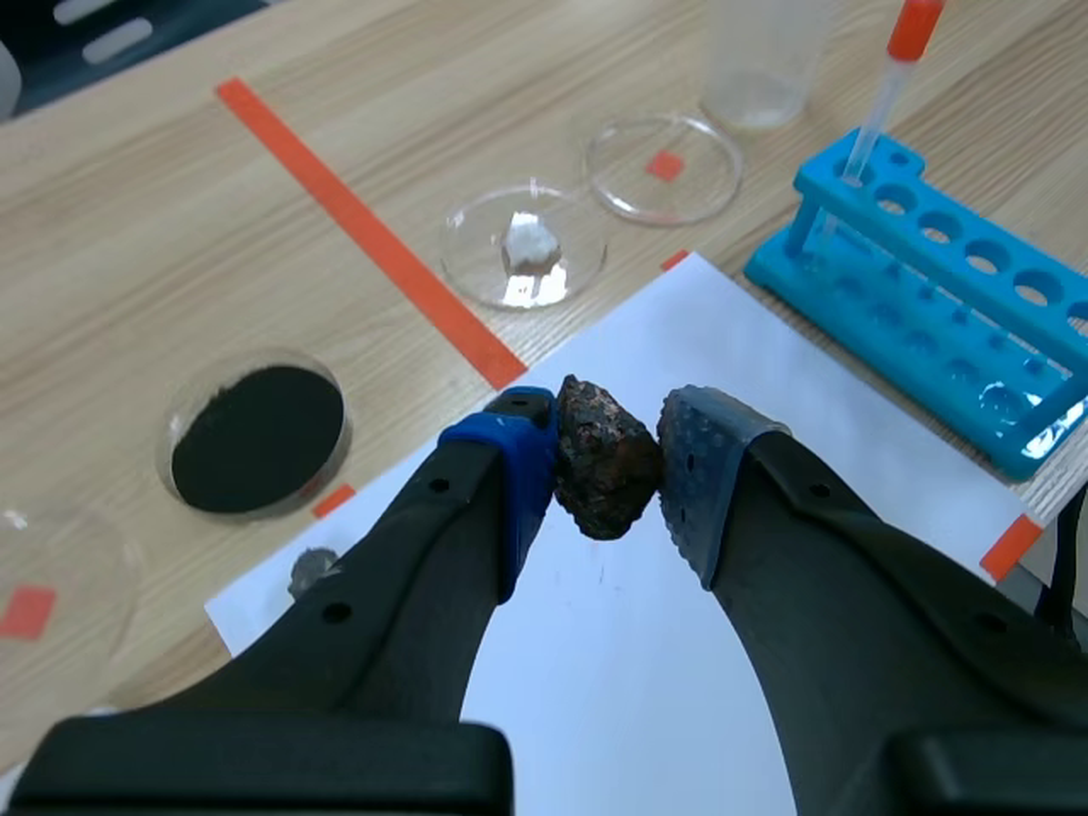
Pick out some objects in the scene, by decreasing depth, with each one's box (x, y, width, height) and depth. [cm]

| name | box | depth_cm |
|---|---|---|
| clear petri dish | [585, 114, 158, 112] | 40.1 |
| clear plastic cup | [702, 0, 136, 129] | 38.4 |
| clear petri dish | [442, 178, 165, 131] | 35.8 |
| blue test tube rack | [746, 131, 342, 348] | 32.1 |
| black powder | [172, 366, 173, 147] | 31.3 |
| clear petri dish | [0, 503, 141, 264] | 28.4 |
| white paper sheet | [206, 257, 819, 559] | 25.9 |

